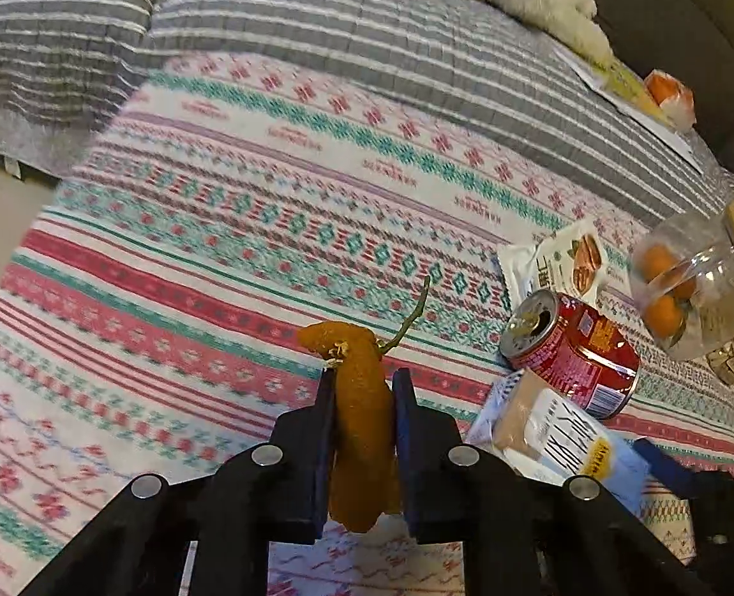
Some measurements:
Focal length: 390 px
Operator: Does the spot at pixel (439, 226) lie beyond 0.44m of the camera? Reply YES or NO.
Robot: NO
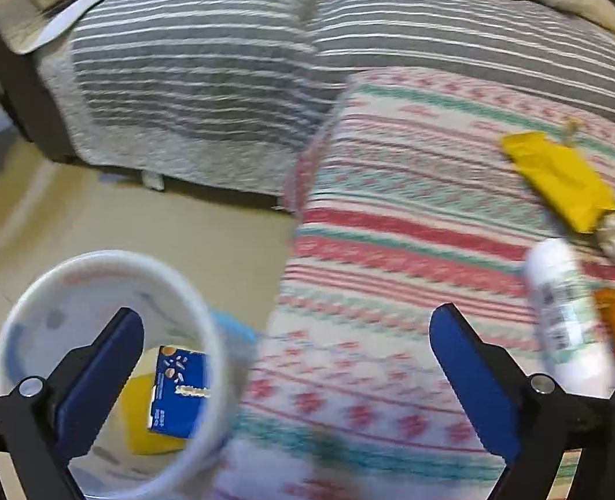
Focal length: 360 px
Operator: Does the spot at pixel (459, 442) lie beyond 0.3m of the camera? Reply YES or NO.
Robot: NO
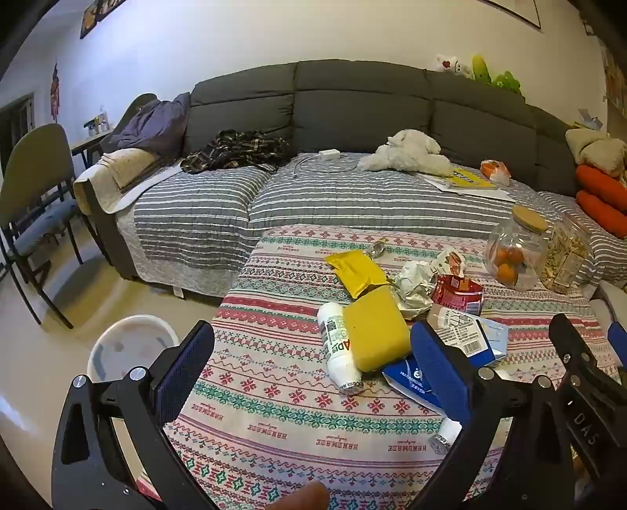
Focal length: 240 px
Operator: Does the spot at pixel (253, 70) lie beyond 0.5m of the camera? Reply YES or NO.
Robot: YES
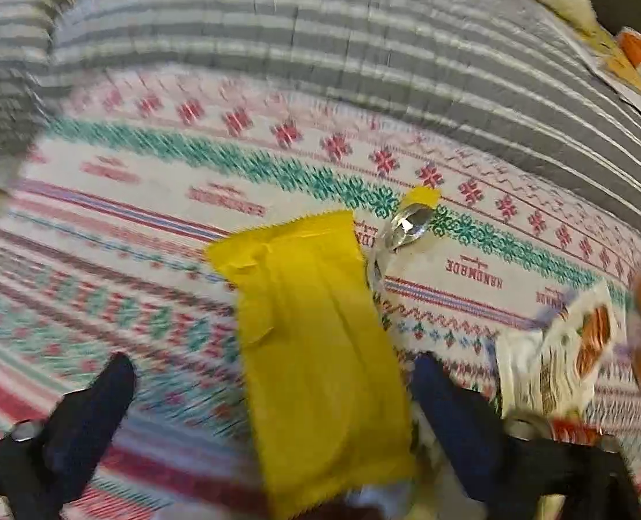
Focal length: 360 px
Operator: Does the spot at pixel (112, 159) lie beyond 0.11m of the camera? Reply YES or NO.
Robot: YES
